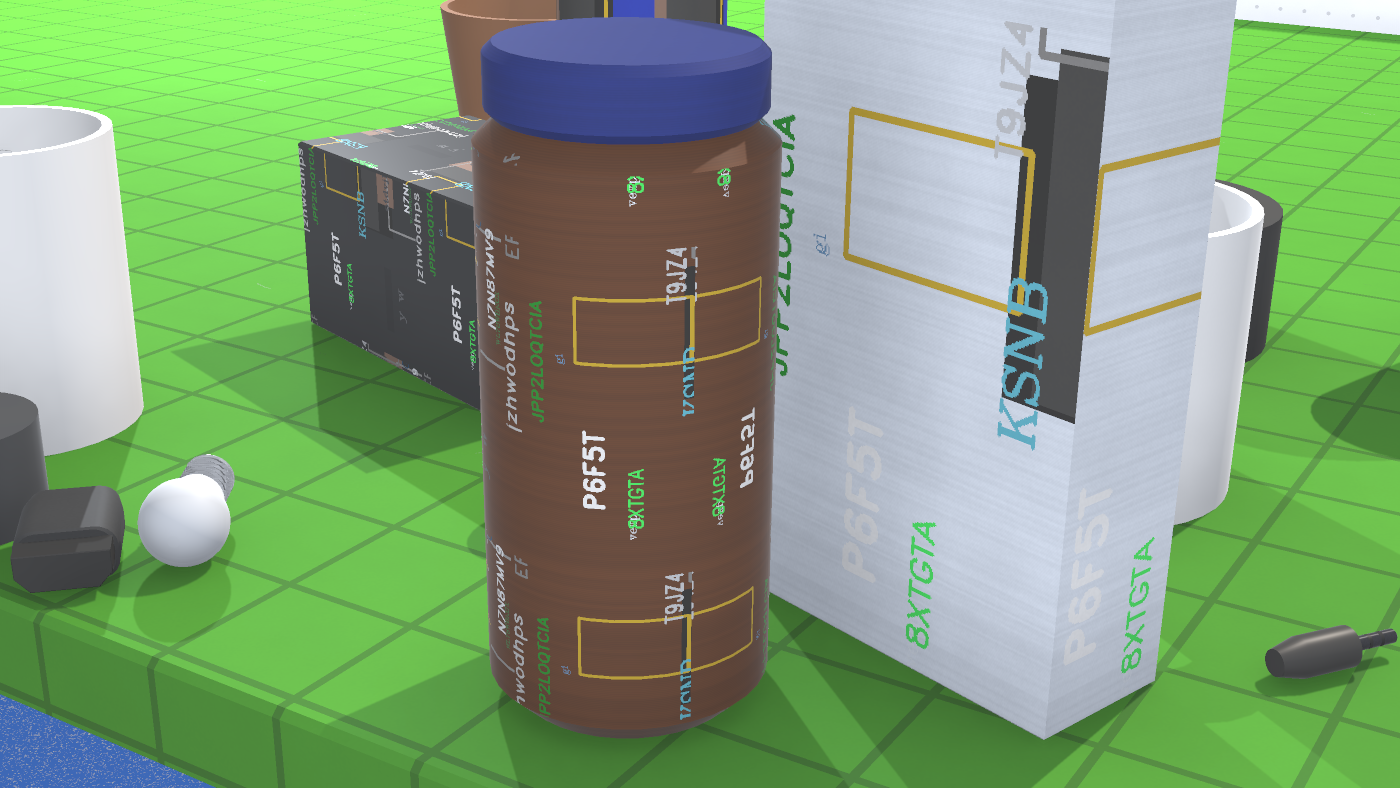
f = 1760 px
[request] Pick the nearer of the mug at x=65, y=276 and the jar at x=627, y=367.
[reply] the jar
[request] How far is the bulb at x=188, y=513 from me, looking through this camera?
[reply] 0.443 m
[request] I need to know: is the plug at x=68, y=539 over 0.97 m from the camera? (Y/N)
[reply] N
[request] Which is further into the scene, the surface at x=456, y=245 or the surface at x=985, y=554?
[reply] the surface at x=456, y=245
